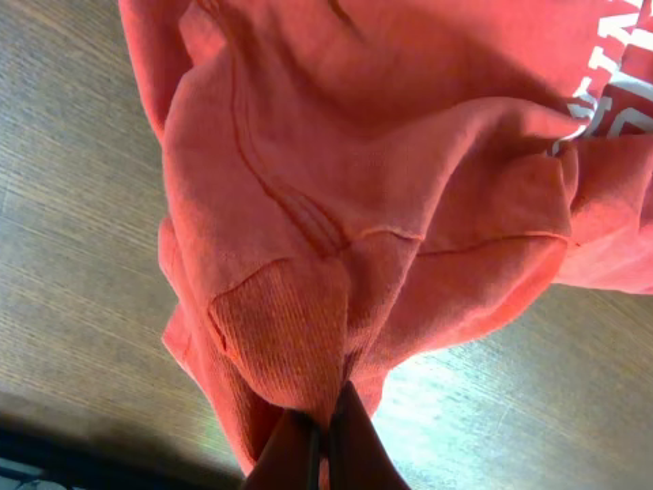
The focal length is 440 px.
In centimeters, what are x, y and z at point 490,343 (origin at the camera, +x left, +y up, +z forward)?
(-11.3, -6.8, 30.2)

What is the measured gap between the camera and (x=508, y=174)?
0.22 m

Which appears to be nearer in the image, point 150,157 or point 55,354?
point 150,157

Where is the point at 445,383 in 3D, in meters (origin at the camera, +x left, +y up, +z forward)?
(-0.084, -0.097, 0.309)

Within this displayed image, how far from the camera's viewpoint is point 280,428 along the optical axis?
0.07m

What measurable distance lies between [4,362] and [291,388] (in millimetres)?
239

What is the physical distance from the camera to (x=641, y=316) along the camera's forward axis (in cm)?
31.6

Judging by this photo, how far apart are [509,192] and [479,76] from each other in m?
0.06

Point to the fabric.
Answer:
(410, 204)

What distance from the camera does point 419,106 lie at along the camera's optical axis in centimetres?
21.1

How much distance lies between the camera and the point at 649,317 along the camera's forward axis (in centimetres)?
31.8

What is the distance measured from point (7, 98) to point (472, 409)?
13.30 inches

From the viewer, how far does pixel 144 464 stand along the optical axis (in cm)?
29.2

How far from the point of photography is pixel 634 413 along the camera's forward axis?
1.167 feet

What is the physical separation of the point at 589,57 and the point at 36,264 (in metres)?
0.30

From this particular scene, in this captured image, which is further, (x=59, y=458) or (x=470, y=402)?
(x=470, y=402)

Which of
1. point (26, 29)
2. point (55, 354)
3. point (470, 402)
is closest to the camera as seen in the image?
point (26, 29)

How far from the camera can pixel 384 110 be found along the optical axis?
0.21 m
